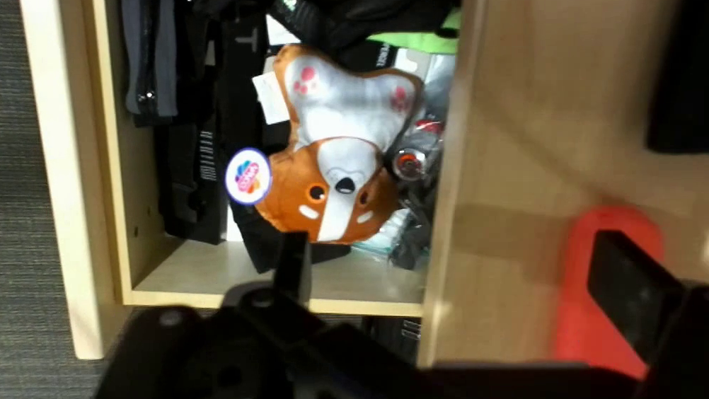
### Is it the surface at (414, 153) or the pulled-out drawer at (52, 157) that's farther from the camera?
surface at (414, 153)

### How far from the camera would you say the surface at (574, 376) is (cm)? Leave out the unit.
9.5

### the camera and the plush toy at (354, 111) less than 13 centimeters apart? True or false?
False.

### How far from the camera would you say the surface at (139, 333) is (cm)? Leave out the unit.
10.3

